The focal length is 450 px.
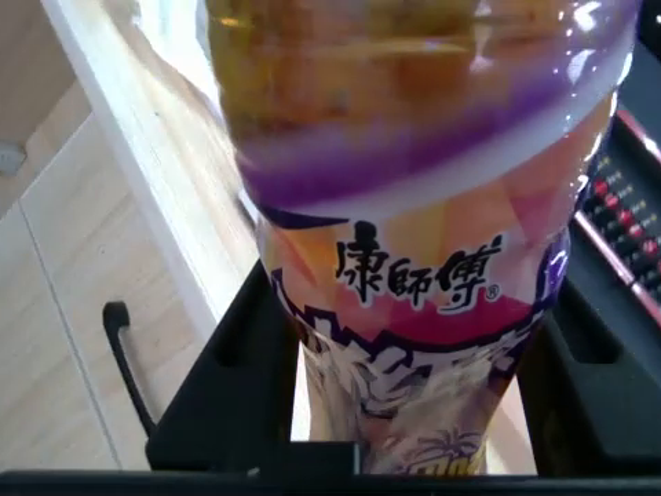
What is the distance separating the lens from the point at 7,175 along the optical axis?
1336 mm

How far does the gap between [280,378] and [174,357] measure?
303 millimetres

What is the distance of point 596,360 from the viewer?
0.262 feet

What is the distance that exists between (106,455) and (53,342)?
12.3cm

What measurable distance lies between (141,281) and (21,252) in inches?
7.61

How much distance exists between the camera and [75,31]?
0.446 metres

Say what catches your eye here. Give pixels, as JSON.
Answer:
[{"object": "drink bottle", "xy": [412, 207]}]

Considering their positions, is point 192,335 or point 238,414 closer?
point 238,414

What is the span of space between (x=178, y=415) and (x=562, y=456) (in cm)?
6.5

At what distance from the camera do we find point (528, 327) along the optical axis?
80 mm

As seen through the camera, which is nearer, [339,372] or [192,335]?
[339,372]

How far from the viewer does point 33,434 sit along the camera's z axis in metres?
0.468

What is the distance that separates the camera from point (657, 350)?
1778mm

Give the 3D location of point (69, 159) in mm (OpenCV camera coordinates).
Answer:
(-239, -82, 435)

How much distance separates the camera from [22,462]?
1.570 ft

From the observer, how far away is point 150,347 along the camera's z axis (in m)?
0.372

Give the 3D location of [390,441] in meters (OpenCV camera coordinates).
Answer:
(0.012, 0.040, 0.093)

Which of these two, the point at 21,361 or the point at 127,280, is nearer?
the point at 127,280
